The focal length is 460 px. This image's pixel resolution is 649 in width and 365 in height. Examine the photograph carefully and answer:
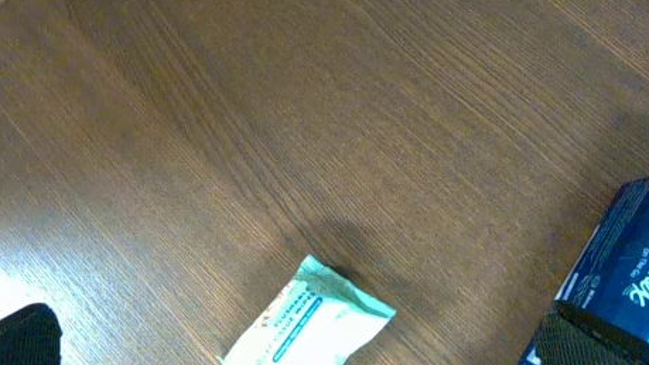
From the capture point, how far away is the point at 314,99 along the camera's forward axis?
36.6 cm

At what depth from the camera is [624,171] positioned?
0.333 meters

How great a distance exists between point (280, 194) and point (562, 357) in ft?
0.951

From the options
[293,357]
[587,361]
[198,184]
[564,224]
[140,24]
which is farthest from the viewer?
[140,24]

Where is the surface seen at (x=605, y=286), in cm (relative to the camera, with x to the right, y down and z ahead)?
(16.7, 6.2, 27.6)

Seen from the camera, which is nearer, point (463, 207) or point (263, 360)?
point (263, 360)

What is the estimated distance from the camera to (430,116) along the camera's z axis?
0.354 metres

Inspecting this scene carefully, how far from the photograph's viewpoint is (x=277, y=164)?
0.359 metres

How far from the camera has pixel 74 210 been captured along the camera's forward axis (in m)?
0.370

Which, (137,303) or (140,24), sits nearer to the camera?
(137,303)

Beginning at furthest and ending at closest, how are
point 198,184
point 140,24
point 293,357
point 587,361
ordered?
1. point 140,24
2. point 198,184
3. point 293,357
4. point 587,361

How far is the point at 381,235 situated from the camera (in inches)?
13.49

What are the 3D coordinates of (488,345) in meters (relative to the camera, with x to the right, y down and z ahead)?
(0.113, 0.113, 0.322)

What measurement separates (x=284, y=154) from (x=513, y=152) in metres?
0.173

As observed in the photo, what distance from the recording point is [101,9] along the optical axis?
40.0 centimetres

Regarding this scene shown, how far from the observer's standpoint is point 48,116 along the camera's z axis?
387 millimetres

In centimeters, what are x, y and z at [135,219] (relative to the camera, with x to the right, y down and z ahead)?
(-15.1, 3.0, 36.3)

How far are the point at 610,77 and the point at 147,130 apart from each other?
36.5 cm

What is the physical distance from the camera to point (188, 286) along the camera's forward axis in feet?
1.148

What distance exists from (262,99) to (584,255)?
0.264 metres

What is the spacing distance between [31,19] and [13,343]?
0.433 m

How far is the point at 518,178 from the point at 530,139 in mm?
32

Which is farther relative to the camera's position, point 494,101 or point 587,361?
point 494,101
